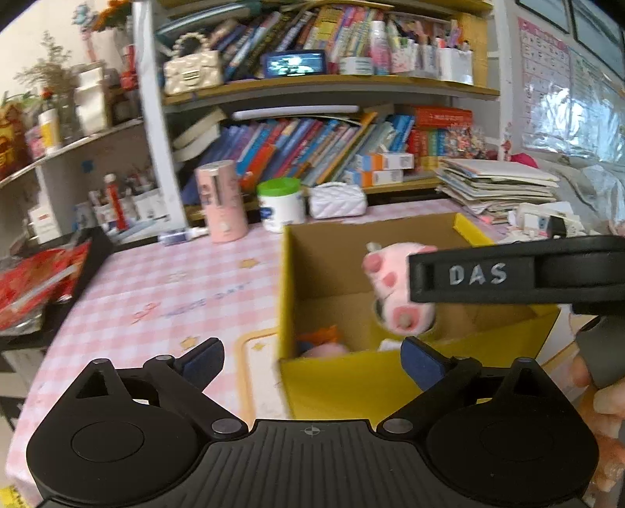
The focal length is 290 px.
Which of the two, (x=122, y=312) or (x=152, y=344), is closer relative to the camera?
(x=152, y=344)

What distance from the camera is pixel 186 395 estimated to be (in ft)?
0.229

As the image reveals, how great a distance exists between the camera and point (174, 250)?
23.92 inches

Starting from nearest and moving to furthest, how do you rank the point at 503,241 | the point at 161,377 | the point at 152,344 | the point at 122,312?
the point at 161,377
the point at 152,344
the point at 122,312
the point at 503,241

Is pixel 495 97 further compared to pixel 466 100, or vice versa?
pixel 466 100

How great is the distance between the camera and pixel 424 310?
28.1cm

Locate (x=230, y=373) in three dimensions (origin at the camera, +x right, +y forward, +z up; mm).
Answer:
(-96, 313, -138)

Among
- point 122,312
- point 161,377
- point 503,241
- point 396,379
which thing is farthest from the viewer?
point 503,241

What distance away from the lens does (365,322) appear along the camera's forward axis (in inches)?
14.63

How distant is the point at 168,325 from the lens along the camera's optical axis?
0.392m

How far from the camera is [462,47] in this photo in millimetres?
576

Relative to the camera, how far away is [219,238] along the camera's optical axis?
61.0 centimetres

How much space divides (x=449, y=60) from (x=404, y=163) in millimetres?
328

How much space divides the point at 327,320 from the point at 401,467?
339mm

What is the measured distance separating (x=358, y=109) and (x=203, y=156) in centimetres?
41.7

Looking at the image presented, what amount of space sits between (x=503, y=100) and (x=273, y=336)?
90.2 cm

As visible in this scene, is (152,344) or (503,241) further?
(503,241)

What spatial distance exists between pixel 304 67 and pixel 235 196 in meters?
0.355

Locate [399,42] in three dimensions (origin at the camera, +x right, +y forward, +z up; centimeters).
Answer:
(21.7, 58.1, 54.2)

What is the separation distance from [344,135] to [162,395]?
0.759m

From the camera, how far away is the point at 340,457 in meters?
0.048

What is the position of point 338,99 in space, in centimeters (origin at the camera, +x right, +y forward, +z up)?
(7.0, 73.2, 43.0)

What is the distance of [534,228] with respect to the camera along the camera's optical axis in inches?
20.30
